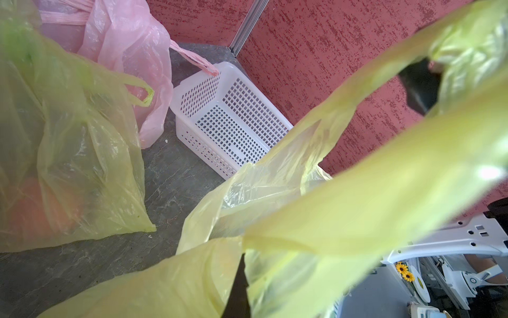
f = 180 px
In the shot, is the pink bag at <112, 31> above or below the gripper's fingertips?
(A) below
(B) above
B
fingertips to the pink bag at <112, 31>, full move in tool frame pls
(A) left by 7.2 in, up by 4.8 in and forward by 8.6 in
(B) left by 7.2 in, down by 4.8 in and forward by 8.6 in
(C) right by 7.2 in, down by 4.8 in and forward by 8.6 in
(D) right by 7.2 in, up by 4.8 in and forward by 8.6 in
A
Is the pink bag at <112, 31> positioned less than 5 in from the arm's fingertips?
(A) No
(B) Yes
A
